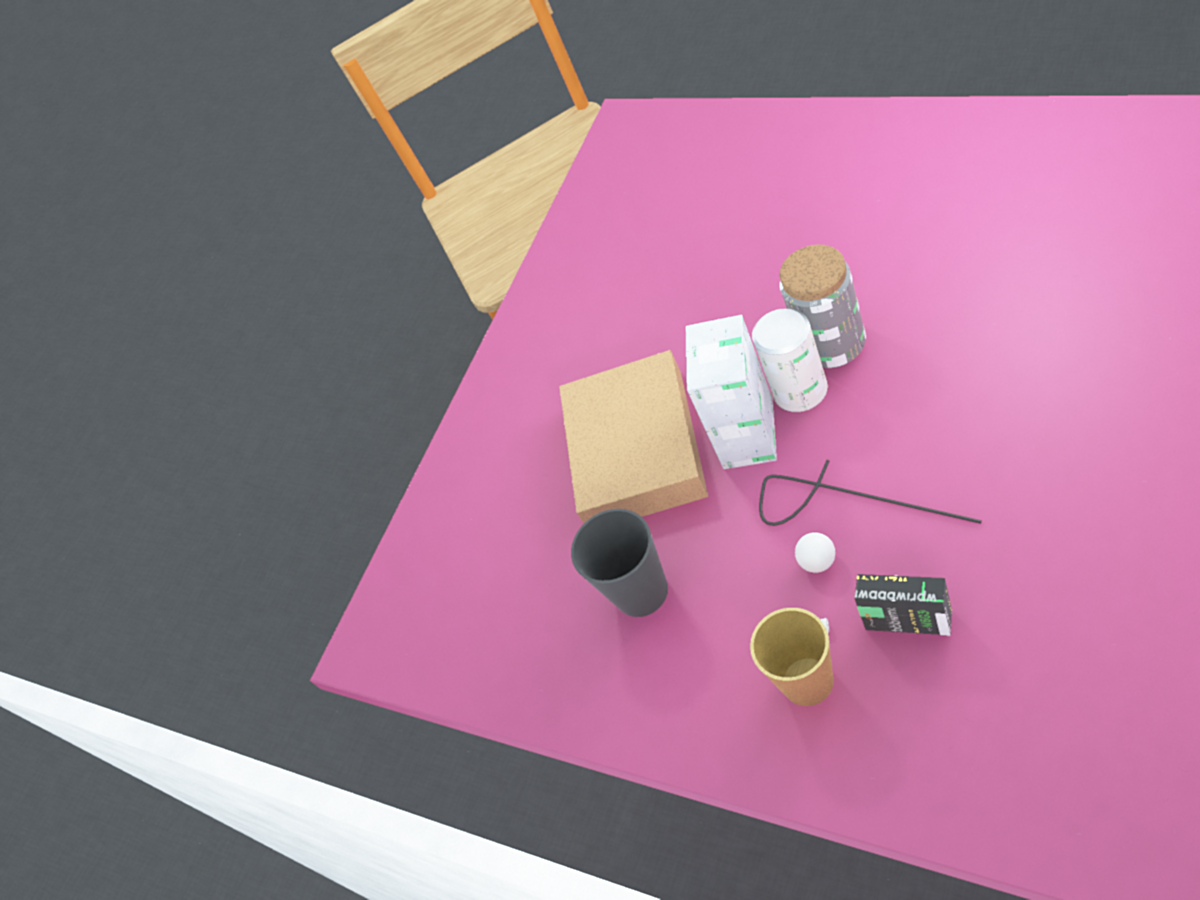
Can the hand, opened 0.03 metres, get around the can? no
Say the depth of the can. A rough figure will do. 1.3 metres
